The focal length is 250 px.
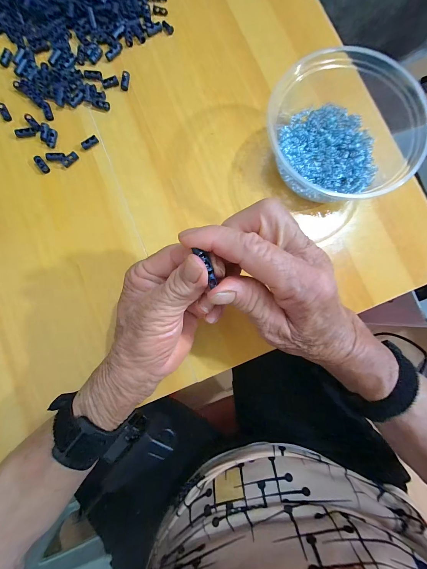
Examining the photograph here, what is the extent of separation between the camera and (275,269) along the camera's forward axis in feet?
0.451

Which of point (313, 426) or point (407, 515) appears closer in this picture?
point (407, 515)

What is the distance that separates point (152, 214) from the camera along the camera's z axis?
0.259 meters

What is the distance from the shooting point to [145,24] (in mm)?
282

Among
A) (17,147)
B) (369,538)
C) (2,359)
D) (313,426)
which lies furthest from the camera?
(313,426)

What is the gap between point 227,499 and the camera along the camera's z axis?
25.0 centimetres

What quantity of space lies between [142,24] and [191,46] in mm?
60

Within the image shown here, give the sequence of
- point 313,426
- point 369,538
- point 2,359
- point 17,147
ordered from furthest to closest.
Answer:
point 313,426
point 17,147
point 2,359
point 369,538

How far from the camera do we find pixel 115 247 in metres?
0.254

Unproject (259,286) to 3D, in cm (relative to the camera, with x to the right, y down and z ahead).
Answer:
(2.9, 0.1, 15.4)

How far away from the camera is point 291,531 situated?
206 mm

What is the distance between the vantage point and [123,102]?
276 millimetres

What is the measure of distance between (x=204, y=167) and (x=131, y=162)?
0.259 feet

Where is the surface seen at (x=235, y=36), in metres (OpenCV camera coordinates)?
(0.026, -0.291, 0.288)

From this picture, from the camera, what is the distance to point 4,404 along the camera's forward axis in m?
0.242

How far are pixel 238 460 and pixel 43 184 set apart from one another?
0.371 metres

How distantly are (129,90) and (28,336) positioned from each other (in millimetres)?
288

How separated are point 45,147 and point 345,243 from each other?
0.340 meters

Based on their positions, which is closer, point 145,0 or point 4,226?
point 4,226

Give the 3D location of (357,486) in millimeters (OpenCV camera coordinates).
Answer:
(147, 207, 252)

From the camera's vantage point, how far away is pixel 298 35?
28.7cm

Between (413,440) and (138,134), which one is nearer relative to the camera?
(413,440)

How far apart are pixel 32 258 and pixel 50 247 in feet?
0.072
